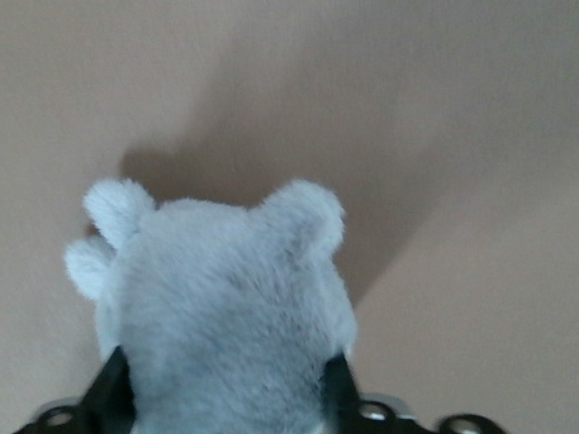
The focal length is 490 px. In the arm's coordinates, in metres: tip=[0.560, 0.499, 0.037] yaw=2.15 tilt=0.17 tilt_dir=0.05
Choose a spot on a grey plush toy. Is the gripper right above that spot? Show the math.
Grey plush toy: at (221, 324)
Going straight down, the gripper lands at: (227, 364)
Offset right in the picture ≈ 0.002 m
Offset up in the picture ≈ 0.029 m
Picture right, in the arm's axes = (cos(yaw), sin(yaw)) = (cos(2.15), sin(2.15)) = (-0.547, 0.837)
Picture up, in the arm's axes = (-sin(yaw), cos(yaw)) = (-0.837, -0.547)
Move = offset right × picture right + offset up × picture up = 0.002 × (-0.547, 0.837) + 0.029 × (-0.837, -0.547) = (-0.025, -0.014) m
Goal = tip + move = (0.560, 0.499) + (-0.025, -0.014) = (0.535, 0.485) m
Distance to move = √((-0.025)² + (-0.014)²) = 0.029 m
Lined up (within 0.02 m)? 0.029 ≥ 0.02, so no
